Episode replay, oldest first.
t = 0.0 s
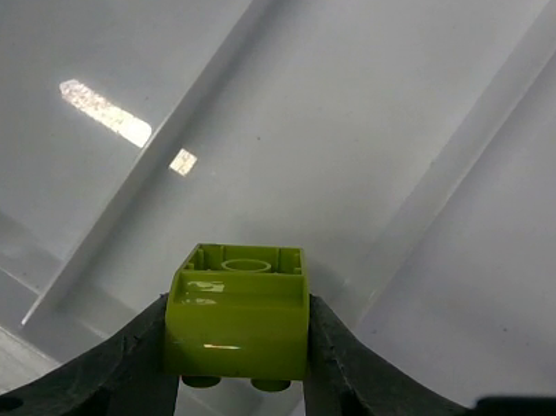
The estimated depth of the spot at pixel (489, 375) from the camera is 19.6 cm.
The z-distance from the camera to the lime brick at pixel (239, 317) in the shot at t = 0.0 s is 12.3 cm.
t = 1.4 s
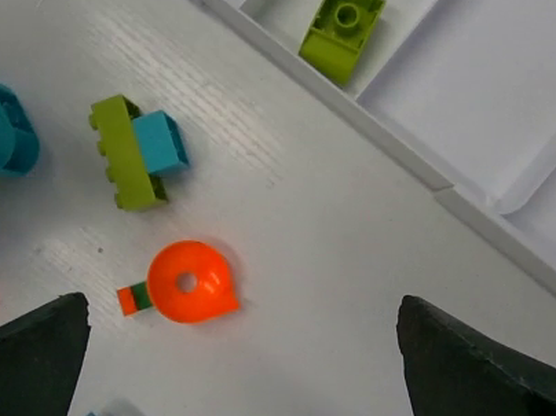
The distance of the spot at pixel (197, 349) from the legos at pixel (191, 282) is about 4.4 cm.
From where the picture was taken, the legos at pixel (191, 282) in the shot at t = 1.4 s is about 31.7 cm away.
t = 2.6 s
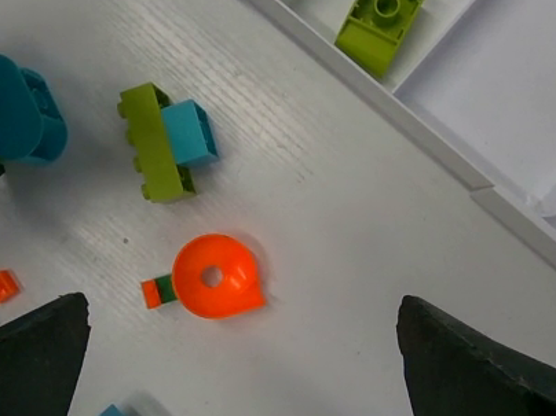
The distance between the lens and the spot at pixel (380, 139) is 31.6 cm.
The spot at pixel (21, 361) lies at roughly 10.6 cm from the camera.
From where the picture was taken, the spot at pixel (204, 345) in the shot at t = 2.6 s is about 32.2 cm away.
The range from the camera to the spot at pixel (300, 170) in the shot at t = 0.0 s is 18.8 cm.
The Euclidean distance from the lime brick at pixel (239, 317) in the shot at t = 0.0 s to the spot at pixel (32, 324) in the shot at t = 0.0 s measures 7.6 cm.
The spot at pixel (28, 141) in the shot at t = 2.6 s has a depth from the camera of 30.0 cm.
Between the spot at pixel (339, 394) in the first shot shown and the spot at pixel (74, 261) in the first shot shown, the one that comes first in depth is the spot at pixel (339, 394) in the first shot shown.
